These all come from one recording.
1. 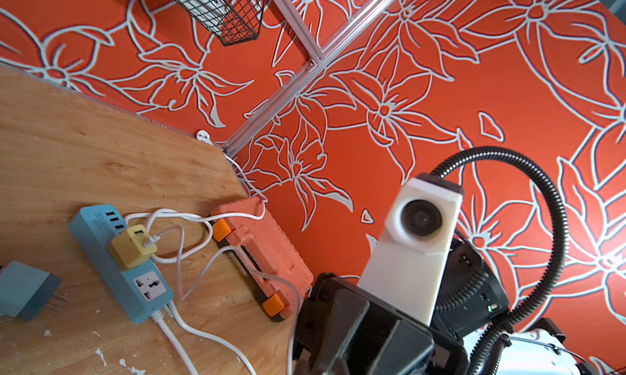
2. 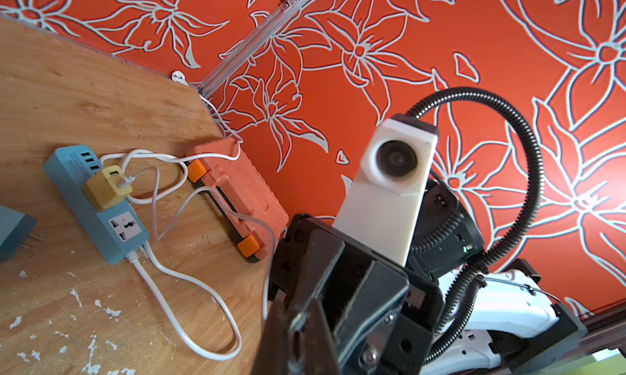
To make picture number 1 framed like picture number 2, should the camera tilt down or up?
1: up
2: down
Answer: 2
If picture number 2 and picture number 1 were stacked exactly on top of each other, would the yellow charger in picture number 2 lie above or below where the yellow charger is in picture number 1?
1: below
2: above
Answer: 2
